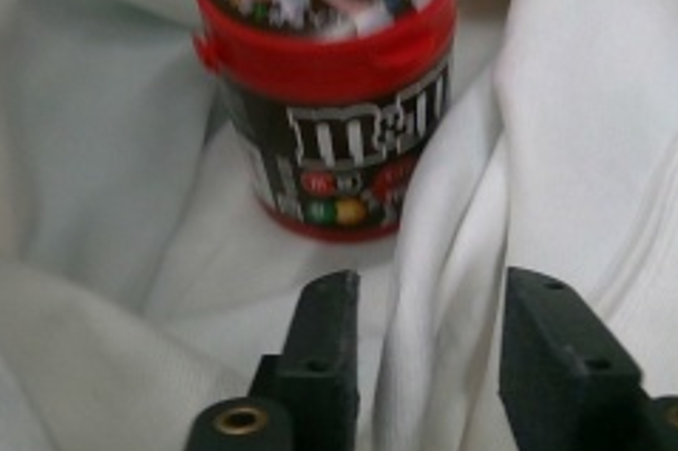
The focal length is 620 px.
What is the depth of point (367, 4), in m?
0.136
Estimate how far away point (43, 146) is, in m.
0.176
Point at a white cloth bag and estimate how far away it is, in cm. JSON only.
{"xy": [645, 160], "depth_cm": 16.4}
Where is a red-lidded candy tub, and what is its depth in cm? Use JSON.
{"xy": [327, 80], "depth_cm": 13.9}
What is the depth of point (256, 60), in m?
0.139
